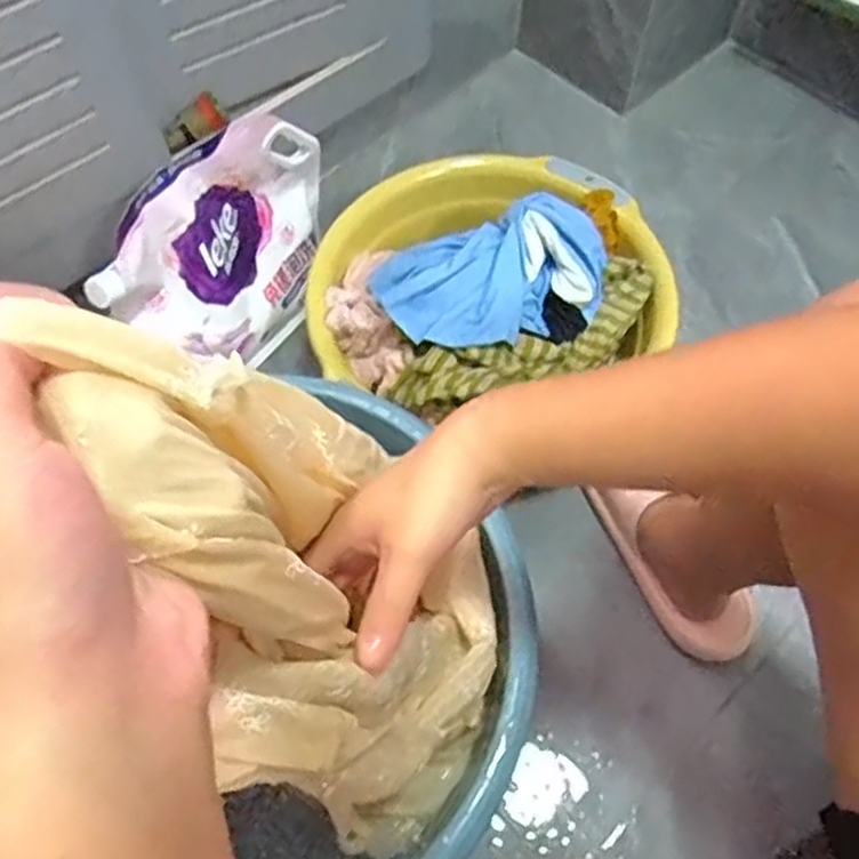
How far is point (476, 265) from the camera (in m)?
0.722
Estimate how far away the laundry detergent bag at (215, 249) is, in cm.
83.3
